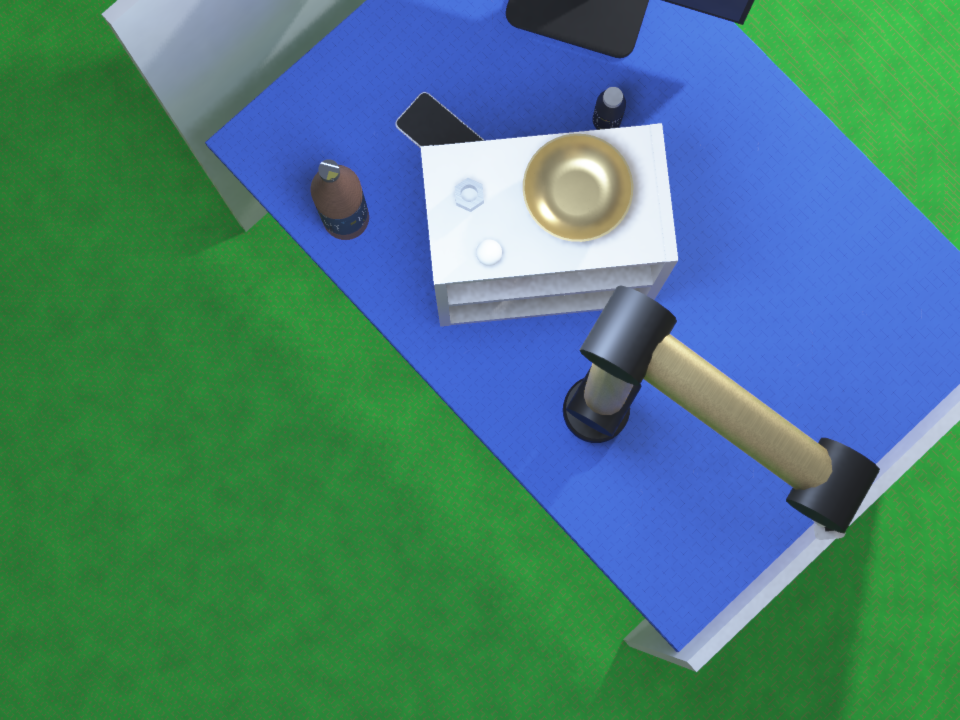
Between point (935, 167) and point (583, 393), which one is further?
point (935, 167)

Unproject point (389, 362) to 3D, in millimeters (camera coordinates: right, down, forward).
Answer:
(-195, 5, 3498)

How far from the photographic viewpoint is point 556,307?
2.588 metres

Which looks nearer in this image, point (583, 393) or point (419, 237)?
point (583, 393)

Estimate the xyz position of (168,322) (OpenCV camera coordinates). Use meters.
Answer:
(-0.672, -0.081, 3.510)

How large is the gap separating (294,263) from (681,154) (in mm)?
1156

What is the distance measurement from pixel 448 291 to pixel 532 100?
1.382ft

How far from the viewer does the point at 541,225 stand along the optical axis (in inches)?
87.21

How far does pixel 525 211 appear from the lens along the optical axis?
225.5cm

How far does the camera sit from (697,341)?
2.597 metres

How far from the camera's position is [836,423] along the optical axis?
2.579 m

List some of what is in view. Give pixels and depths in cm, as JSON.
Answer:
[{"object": "ball", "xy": [488, 252], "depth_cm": 221.0}, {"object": "bottle", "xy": [609, 109], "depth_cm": 254.1}]

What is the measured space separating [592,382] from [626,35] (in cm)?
75.1

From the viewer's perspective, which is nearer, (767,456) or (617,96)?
(767,456)

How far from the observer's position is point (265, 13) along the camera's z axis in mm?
2623

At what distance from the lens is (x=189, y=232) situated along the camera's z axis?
3.537 metres

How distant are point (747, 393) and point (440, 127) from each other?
93.0cm

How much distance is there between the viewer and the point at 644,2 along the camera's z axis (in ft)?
8.745
